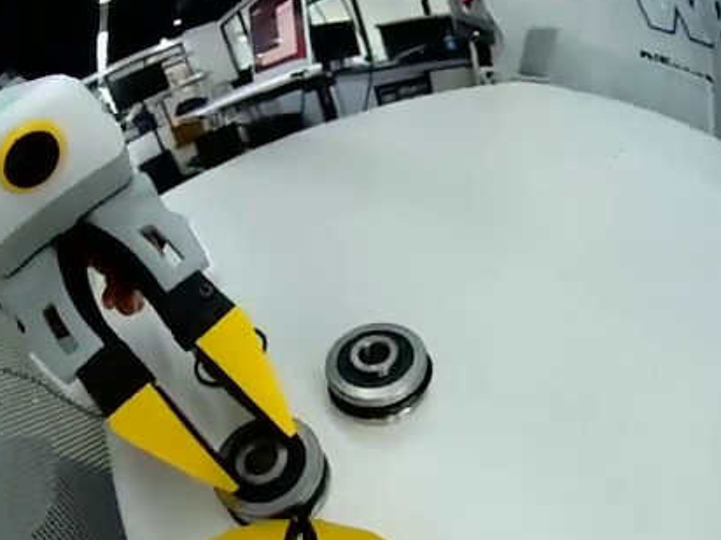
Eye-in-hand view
**Camera distance of the surface at <420, 256> (centimeters)? Number only.**
24

**Which of the two, the surface at <555, 191> or the surface at <144, 123>, is further from the camera?**
surface at <144, 123>

**Work out which of the surface at <294, 100> and the surface at <165, 481> is closer to the camera.**
surface at <165, 481>

**Is the surface at <401, 533> located more distant from the camera compared to the surface at <522, 364>? True or false?**
False.

**What's the spatial distance between the surface at <144, 123> and the surface at <522, 364> (centimeters)? Number only.**
391

